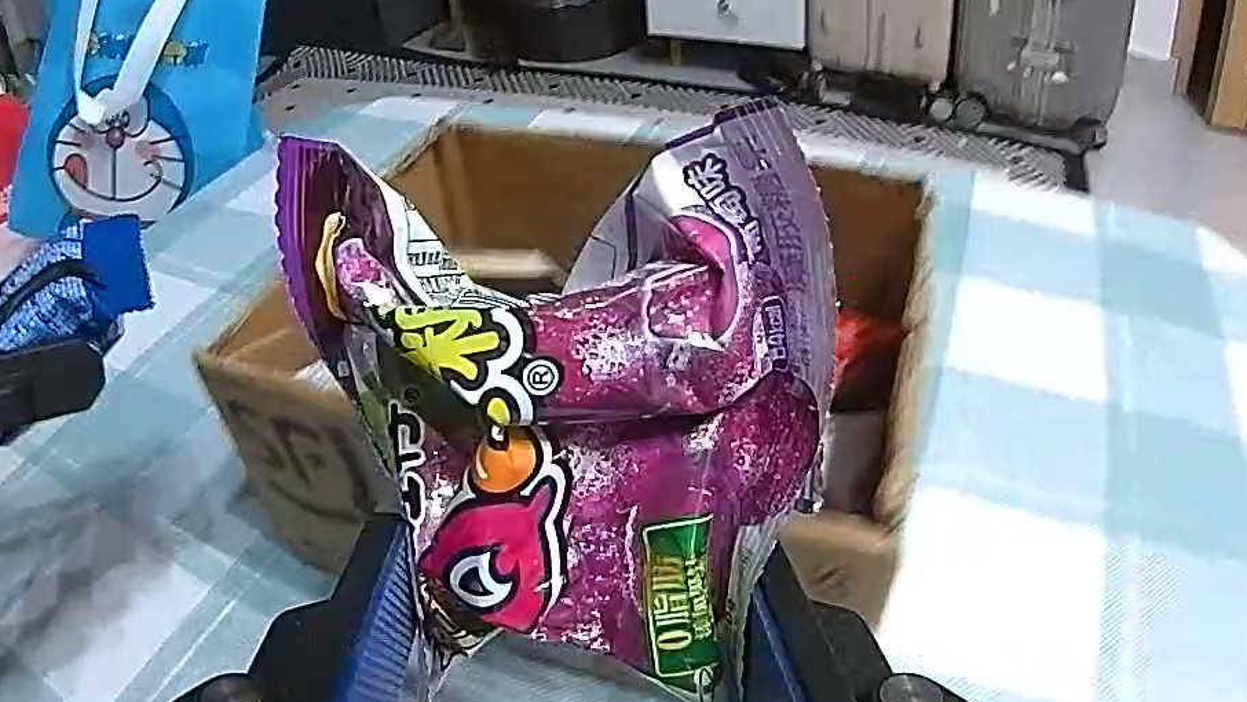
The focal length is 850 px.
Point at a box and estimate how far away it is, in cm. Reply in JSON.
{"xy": [493, 189], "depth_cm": 40.6}
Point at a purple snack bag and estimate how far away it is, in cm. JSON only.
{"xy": [599, 456], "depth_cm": 11.6}
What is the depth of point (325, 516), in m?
0.295
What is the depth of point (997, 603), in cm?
29.4
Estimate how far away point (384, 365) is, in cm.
11.7
